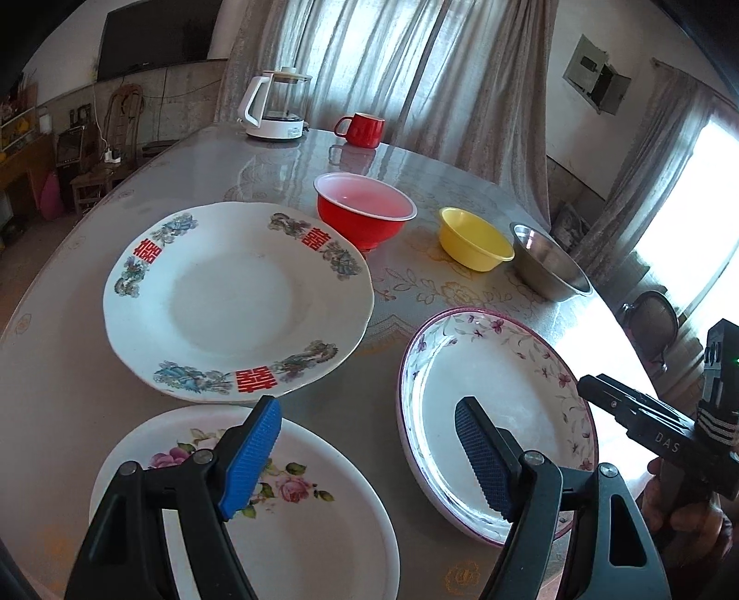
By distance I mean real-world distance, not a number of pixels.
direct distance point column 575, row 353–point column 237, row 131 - 31.7 inches
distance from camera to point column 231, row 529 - 4.0 inches
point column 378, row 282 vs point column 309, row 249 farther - point column 378, row 282
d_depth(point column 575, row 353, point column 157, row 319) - 5.8 inches
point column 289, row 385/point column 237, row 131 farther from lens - point column 237, row 131
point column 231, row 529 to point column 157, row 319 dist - 5.6 inches
